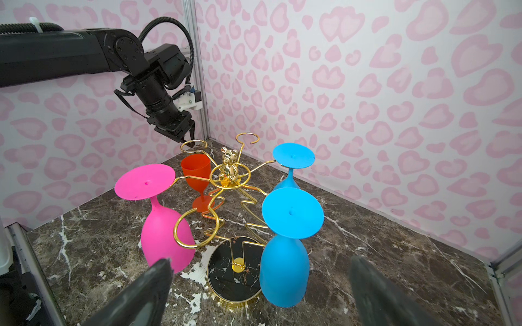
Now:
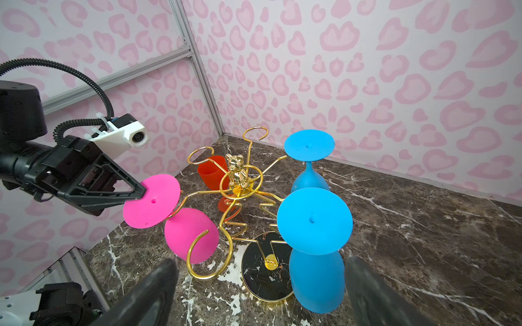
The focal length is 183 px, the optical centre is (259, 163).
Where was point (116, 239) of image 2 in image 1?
[72, 222]
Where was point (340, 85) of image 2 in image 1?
[323, 117]
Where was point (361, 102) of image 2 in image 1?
[338, 135]
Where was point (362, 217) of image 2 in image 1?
[326, 236]
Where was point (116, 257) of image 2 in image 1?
[67, 241]
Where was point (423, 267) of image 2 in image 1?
hidden
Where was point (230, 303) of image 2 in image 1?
[190, 301]
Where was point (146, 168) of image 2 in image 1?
[121, 154]
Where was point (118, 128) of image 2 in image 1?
moved
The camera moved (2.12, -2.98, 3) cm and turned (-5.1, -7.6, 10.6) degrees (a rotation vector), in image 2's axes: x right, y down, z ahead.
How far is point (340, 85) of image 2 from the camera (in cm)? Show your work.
Same point in image 1: (323, 117)
Lens distortion: small
With the camera's turn undone = (323, 117) rotated by (5.1, 7.6, -10.6) degrees = (342, 82)
Parallax in y = 82 − 85 = -3 px, too small to triangulate
Estimated depth ≈ 56.1 cm
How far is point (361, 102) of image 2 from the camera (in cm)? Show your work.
Same point in image 1: (338, 135)
Lens distortion: small
With the camera's turn undone = (338, 135) rotated by (5.1, 7.6, -10.6) degrees = (362, 98)
Parallax in y = 98 − 102 = -4 px, too small to triangulate
Estimated depth ≈ 55.6 cm
